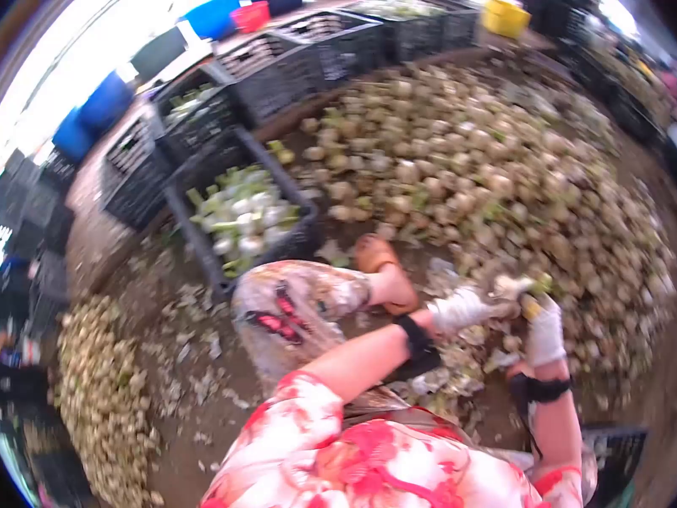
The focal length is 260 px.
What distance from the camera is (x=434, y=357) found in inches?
13.47

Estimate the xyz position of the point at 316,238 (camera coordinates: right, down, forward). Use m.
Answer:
(-0.068, -0.050, 0.817)

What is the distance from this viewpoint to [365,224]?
80.4 cm

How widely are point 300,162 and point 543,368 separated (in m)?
0.955

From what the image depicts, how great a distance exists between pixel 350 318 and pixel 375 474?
569mm

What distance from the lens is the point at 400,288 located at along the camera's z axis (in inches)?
24.74

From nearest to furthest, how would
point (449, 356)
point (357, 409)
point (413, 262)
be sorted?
point (357, 409)
point (449, 356)
point (413, 262)

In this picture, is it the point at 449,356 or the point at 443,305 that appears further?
the point at 449,356

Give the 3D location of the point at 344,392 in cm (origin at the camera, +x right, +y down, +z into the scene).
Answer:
(0.6, 18.1, 30.8)

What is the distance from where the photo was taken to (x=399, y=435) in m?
0.208

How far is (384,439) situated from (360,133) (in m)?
0.909

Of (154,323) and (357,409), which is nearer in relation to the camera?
(357,409)

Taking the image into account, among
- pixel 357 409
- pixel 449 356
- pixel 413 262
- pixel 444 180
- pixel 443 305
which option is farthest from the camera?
pixel 413 262

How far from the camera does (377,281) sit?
1.856 feet

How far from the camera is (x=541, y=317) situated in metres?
0.267

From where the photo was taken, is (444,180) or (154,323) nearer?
(444,180)

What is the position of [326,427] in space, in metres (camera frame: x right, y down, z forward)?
(-0.014, 0.174, 0.220)

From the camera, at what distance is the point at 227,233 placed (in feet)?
2.373

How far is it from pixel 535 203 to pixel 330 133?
71.5 cm

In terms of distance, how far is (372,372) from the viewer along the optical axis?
310 millimetres

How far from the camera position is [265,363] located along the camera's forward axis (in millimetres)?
354

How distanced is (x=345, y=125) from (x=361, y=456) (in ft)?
3.124

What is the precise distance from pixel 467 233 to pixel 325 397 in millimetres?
645
